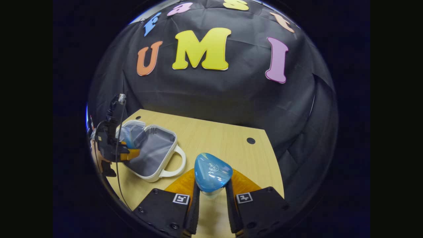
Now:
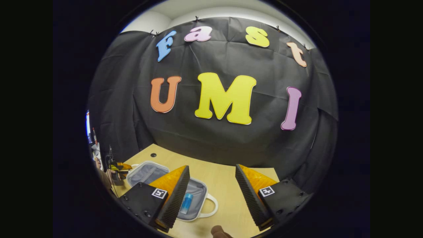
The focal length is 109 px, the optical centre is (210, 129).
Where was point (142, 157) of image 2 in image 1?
[125, 121]
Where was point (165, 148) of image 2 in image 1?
[150, 110]
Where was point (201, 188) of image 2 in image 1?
[172, 141]
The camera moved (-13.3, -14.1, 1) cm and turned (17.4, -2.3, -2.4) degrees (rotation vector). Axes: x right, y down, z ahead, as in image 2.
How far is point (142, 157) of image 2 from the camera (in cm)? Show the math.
Match in image 1: (125, 121)
Lens distortion: too large to triangulate
Estimated depth ≈ 69.3 cm
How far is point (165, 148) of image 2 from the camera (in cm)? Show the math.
Match in image 1: (150, 110)
Lens distortion: too large to triangulate
Estimated depth ≈ 85.8 cm
